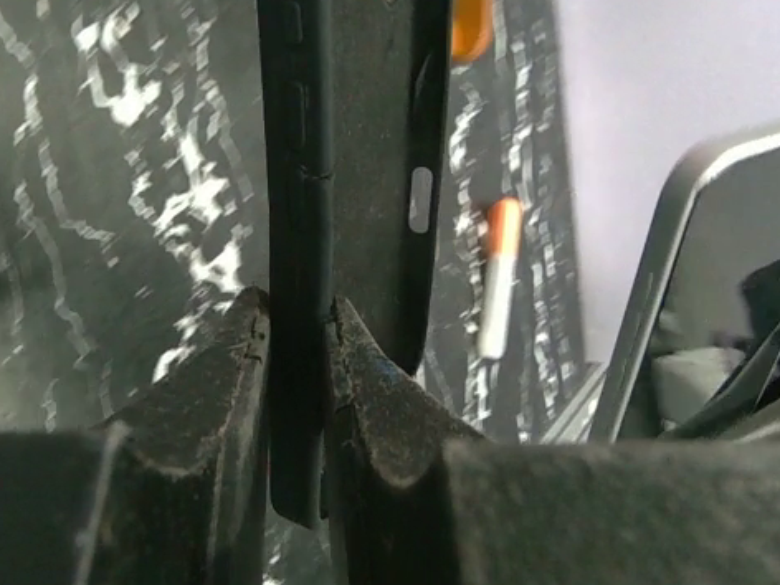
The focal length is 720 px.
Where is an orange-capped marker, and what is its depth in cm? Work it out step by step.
Position in the image: (503, 217)
Endpoints: (492, 359), (506, 198)
Size in the image = √((506 − 492)² + (359 − 198)²) = 162 px
Real size ≈ 12.0 cm
Distance = focal length × real size ÷ size in the image = 720 × 12.0 ÷ 162 = 53.3 cm
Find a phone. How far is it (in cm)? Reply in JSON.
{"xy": [760, 184], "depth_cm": 15.6}
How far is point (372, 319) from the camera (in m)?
0.174
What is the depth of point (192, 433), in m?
0.077
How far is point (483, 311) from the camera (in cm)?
52.4
